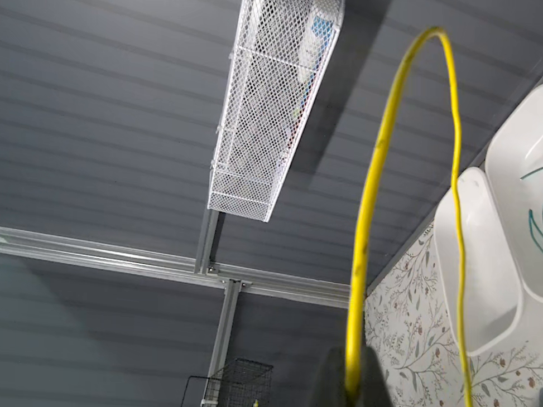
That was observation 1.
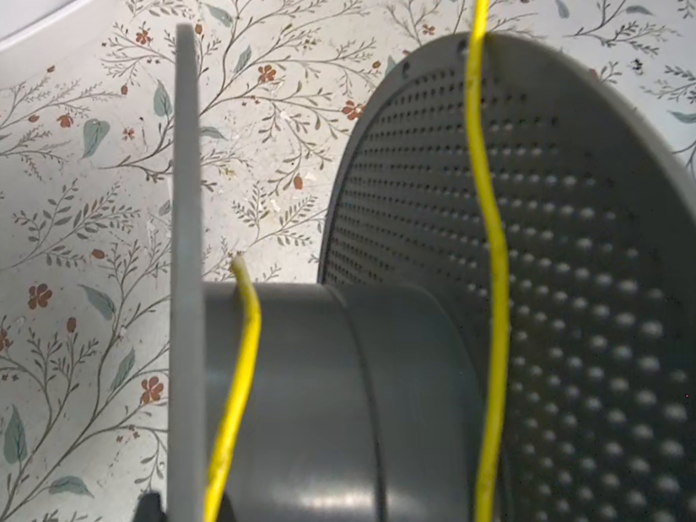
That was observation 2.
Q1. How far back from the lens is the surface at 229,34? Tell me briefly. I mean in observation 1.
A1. Somewhere near 55.8 centimetres.

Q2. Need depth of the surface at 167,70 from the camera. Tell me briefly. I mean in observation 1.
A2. It's roughly 62.5 centimetres from the lens.

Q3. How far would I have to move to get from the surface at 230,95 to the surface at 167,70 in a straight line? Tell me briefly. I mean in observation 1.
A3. They're about 19.5 centimetres apart.

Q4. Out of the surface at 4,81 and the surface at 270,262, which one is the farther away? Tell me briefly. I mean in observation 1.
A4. I think the surface at 270,262.

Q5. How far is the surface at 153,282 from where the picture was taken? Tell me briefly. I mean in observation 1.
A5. Maybe 106.8 centimetres.

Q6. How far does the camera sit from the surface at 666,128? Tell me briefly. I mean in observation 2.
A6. It's about 56.1 centimetres away.

